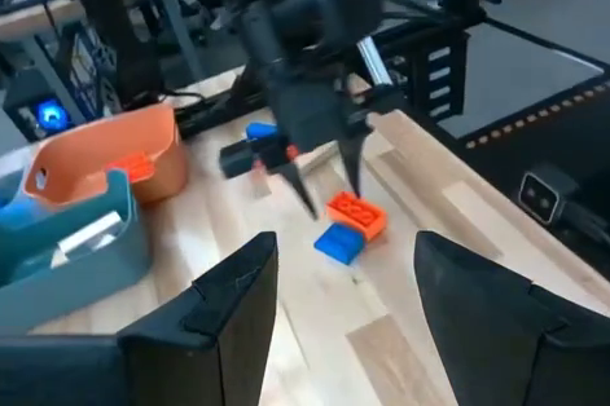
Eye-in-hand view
How far forward of the tool tip is the blue block located at column 342, row 242, along the tool axis (millimetres)?
Answer: 305 millimetres
sideways + vertical offset from gripper axis to the teal tray located at column 16, row 292
Answer in millimetres.
Answer: left by 305 millimetres and down by 194 millimetres
Along the tool's pointing axis, how far past the tip is the orange block located at column 350, row 210 (millimetres)?
Answer: 342 millimetres
You're trying to reach the orange block located at column 350, row 210. Move left or right?
Answer: right
